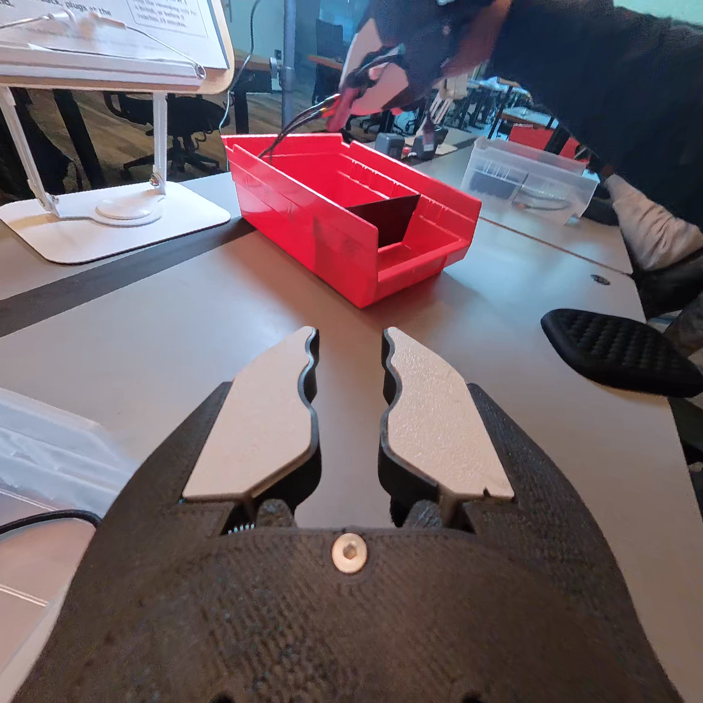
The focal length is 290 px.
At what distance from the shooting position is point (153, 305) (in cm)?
29.7

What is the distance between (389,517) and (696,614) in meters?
0.211

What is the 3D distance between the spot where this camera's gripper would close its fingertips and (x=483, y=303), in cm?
33.1

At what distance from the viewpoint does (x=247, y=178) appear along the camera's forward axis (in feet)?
1.255

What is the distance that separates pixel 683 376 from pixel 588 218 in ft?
2.150

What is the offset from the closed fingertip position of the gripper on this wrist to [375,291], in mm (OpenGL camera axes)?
(25, 55, -169)

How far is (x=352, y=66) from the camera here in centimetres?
32.4

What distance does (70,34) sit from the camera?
257 mm

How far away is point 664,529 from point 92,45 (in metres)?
0.640

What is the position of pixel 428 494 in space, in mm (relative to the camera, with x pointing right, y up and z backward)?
(17, -32, -65)

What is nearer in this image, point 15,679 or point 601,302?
point 15,679

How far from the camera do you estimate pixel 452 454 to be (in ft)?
0.234

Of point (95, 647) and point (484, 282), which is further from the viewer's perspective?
point (484, 282)

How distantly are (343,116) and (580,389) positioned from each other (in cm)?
42.8

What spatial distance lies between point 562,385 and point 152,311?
0.438m

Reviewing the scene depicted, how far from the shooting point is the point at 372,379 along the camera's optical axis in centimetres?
28.3

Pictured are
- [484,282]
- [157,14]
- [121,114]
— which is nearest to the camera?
[157,14]

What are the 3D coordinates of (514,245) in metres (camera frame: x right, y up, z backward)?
(0.317, 0.206, -0.575)

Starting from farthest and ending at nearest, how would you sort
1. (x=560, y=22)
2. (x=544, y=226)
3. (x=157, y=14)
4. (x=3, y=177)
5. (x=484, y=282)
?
(x=3, y=177) > (x=544, y=226) > (x=484, y=282) > (x=157, y=14) > (x=560, y=22)

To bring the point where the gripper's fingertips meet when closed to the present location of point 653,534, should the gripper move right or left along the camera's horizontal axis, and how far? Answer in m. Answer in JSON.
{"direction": "right", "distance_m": 0.234}

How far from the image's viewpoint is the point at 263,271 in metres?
0.370

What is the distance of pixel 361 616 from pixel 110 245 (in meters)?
0.444

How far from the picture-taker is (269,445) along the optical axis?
0.073m

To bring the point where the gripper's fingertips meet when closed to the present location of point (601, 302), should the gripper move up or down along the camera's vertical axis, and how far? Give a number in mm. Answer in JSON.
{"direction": "up", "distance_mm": 71}

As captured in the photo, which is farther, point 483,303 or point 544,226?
point 544,226

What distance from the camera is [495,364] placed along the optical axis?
1.081 ft

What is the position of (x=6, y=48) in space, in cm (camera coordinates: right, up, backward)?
(-26.0, 22.9, -22.2)
